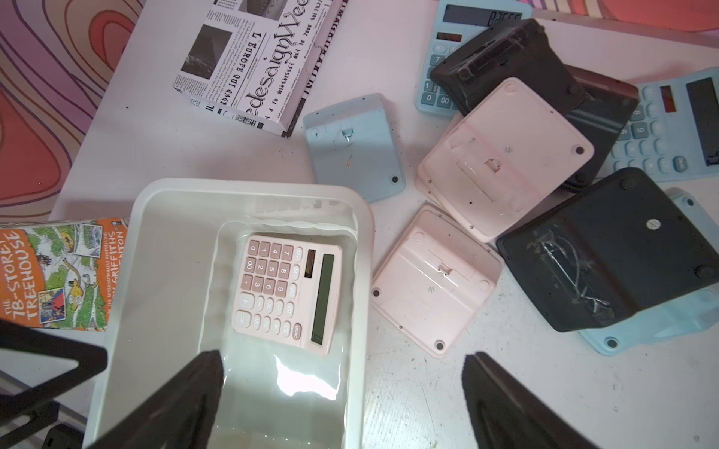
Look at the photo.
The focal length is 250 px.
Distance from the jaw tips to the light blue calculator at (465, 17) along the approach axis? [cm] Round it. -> About 37 centimeters.
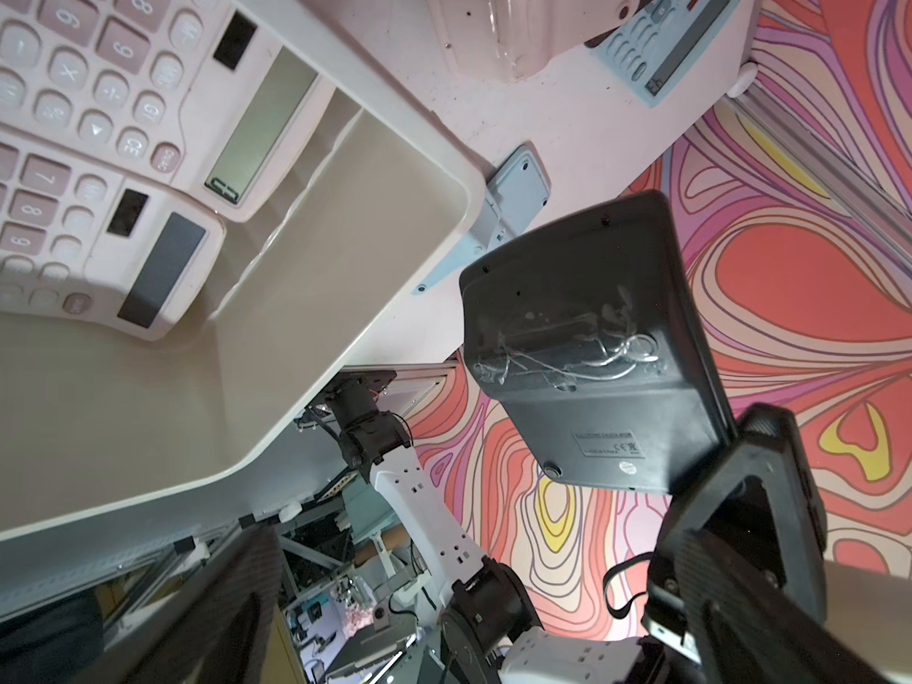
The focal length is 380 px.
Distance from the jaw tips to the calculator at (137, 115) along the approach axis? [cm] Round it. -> About 17 centimeters.
